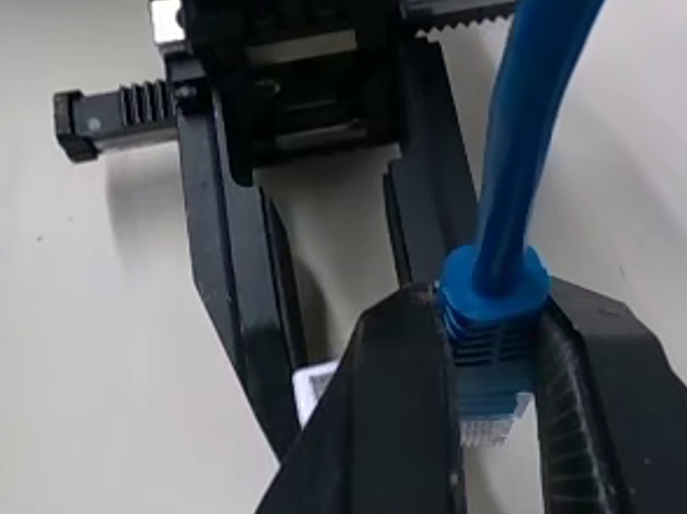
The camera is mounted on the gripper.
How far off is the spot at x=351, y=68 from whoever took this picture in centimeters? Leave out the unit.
16.3
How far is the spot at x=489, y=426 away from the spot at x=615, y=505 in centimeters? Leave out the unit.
4.3
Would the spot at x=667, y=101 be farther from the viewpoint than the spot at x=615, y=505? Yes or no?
yes
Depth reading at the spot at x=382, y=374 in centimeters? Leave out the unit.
7.6
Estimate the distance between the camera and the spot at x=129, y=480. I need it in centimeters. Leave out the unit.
16.3
